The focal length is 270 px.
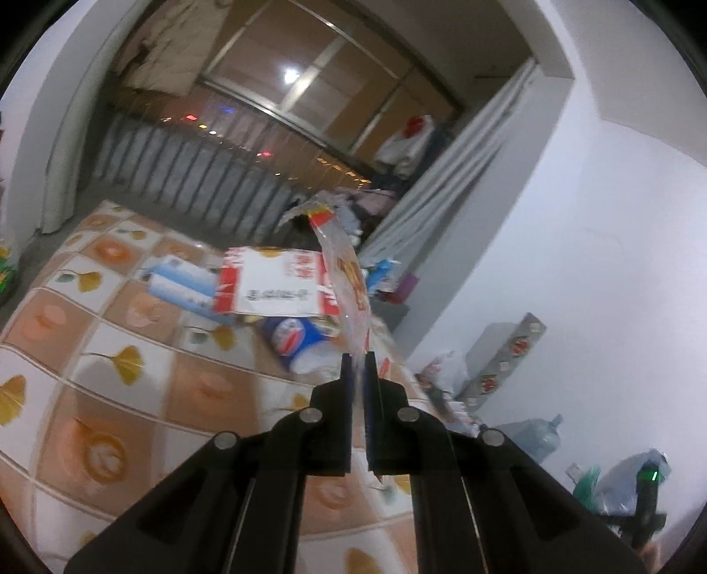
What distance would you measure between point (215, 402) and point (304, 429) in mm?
206

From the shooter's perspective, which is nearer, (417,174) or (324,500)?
(324,500)

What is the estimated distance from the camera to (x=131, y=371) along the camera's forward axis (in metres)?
0.18

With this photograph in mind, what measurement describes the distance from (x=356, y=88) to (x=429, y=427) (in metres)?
2.65

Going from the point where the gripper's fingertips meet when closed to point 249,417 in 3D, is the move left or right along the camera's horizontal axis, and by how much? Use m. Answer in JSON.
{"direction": "left", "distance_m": 0.101}

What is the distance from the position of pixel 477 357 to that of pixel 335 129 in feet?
7.03

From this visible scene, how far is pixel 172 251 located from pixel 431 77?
2960 mm

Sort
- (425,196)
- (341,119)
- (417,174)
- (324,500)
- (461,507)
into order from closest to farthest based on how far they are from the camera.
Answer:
(461,507) → (324,500) → (425,196) → (417,174) → (341,119)

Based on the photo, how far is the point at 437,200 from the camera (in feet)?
4.52

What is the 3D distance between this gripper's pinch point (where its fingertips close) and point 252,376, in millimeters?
204

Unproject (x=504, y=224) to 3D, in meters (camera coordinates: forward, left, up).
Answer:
(1.200, -0.764, 0.376)

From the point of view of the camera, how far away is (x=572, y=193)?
1279 mm

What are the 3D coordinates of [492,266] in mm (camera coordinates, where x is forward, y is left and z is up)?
(1327, -747, 177)

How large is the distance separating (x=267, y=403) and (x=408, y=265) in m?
1.42

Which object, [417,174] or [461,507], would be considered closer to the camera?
[461,507]

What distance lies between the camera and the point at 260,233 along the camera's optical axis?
215.0cm

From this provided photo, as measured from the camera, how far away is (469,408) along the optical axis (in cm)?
141.6

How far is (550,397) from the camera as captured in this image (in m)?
1.17

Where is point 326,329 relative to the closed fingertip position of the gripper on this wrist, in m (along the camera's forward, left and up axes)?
(0.219, 0.033, -0.003)

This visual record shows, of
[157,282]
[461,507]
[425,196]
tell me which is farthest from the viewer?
[425,196]

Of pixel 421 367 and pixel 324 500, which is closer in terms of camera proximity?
pixel 324 500

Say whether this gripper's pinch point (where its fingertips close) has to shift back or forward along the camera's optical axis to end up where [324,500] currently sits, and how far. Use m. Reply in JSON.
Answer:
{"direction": "forward", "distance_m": 0.073}

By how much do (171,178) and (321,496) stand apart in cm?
218.4

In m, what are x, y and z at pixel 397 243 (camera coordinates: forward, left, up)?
(1.500, -0.247, 0.310)

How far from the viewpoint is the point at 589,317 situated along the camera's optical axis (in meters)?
1.12

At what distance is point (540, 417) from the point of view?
1178 mm

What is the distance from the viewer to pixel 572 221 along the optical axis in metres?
1.32
